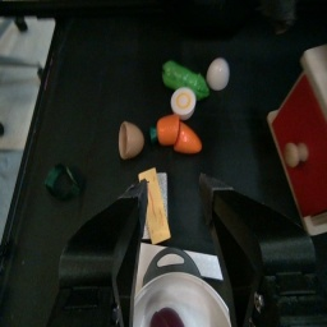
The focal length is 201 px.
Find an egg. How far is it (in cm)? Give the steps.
Pixel: (218, 73)
Opposite edges: (206, 73), (229, 73)
Size in pixels = 229 − 206 = 23 px
True size ≈ 3.7 cm
Distance from the camera = focal length × true size / size in pixels = 201 × 3.7 / 23 = 32.3 cm
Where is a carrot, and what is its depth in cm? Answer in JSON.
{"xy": [179, 132], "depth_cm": 29.8}
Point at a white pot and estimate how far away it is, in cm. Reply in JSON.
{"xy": [173, 300], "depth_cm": 21.3}
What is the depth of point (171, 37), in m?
0.38
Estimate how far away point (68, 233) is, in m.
0.29
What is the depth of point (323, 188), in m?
0.24
